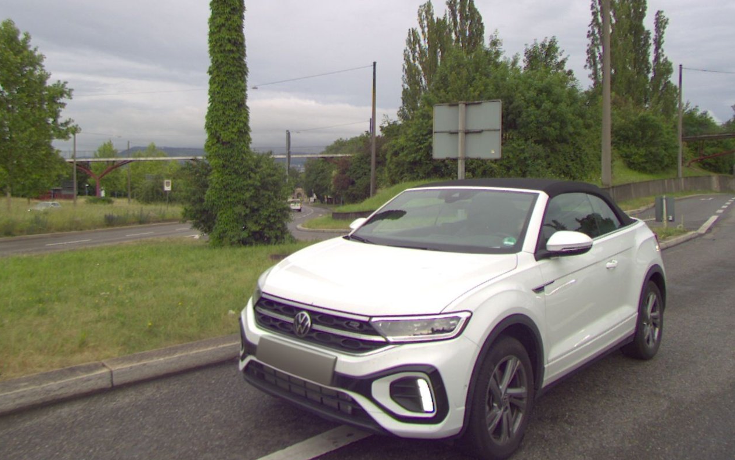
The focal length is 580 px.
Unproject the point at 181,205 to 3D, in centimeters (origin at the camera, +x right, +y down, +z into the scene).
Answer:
(-537, -67, 1611)

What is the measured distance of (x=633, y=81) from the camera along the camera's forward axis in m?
82.3

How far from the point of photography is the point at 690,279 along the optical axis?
31.1 feet

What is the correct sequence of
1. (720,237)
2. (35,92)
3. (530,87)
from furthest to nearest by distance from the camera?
(530,87) > (35,92) > (720,237)

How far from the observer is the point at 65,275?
9.04m

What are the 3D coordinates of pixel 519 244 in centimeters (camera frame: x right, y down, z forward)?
(93, 8, 373)

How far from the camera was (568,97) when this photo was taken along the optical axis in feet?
118

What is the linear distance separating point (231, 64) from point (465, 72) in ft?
78.6

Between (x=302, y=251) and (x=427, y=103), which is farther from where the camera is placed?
(x=427, y=103)

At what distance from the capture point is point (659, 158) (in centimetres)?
5187

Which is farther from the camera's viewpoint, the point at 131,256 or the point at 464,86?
the point at 464,86

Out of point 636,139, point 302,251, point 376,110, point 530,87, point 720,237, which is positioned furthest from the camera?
point 636,139

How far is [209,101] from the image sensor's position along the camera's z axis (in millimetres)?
15426

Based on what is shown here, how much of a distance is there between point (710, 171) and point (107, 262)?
73260mm

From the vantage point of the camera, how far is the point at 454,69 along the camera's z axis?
36496 millimetres

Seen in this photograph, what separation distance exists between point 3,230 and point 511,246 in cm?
2599

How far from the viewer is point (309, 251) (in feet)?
13.4

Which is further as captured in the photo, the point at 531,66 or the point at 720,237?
the point at 531,66

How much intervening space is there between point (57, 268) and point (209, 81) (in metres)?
7.37

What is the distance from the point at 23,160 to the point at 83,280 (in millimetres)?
23973

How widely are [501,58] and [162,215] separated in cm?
2744

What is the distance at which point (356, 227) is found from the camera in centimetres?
464

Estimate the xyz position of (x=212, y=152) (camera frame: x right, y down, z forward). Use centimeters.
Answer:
(-430, -206, 1547)
